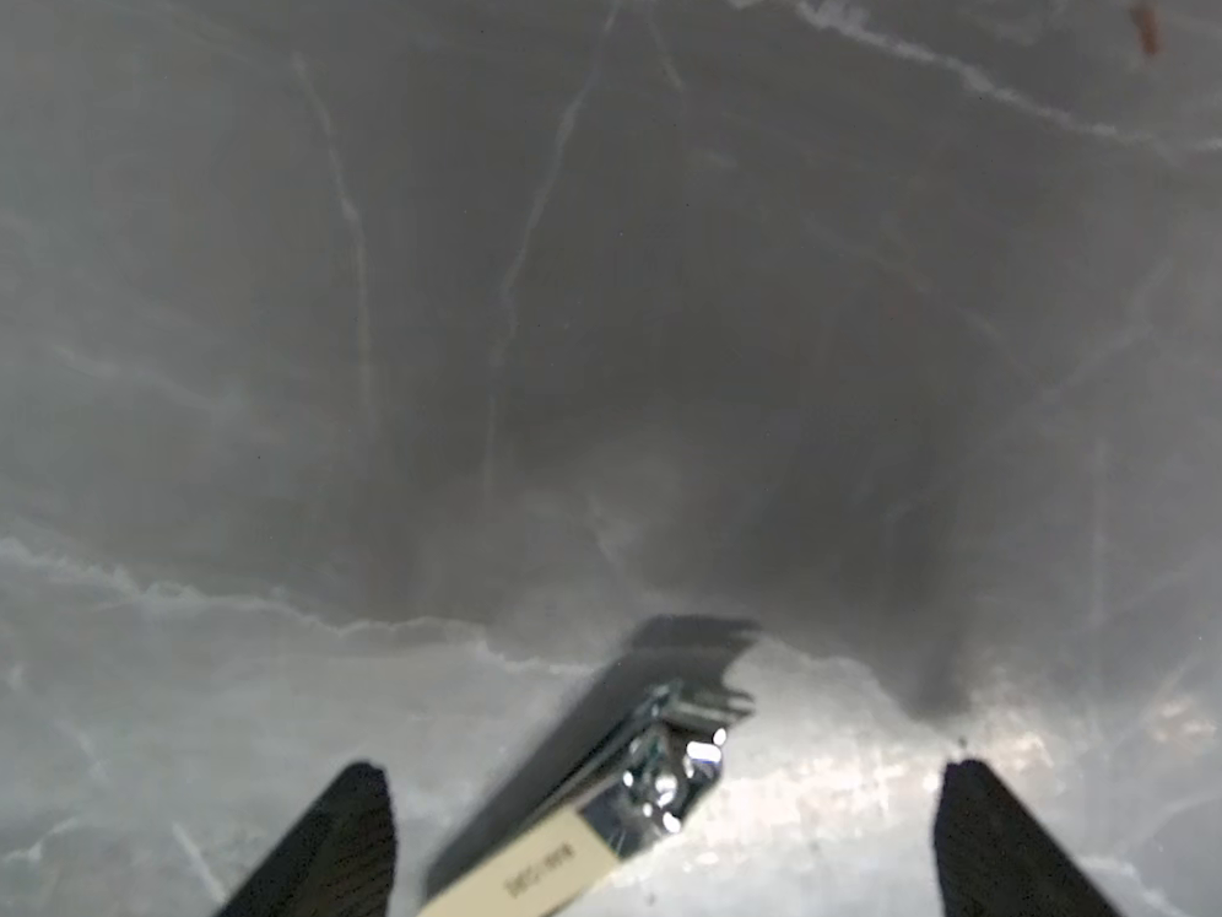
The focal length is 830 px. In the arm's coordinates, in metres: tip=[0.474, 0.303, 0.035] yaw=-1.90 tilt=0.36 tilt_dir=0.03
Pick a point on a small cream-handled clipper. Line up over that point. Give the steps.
Small cream-handled clipper: at (578, 843)
Where the gripper would land: (643, 723)
Error right in the image ≈ -0.009 m
Error up in the image ≈ -0.017 m
Image right, in the arm's axes = (cos(yaw), sin(yaw)) = (cos(-1.90), sin(-1.90)) = (-0.323, -0.946)
Image up, in the arm's axes = (-sin(yaw), cos(yaw)) = (0.946, -0.323)
Move = error right * image right + error up * image up = -0.009 * (-0.323, -0.946) + (-0.017) * (0.946, -0.323) = (-0.013, 0.014) m
Goal = tip + move = (0.474, 0.303) + (-0.013, 0.014) = (0.461, 0.317) m
Distance to move = sqrt((-0.013)^2 + 0.014^2) = 0.019 m
Lined up already (within 0.02 m)? 0.019 < 0.02, so yes
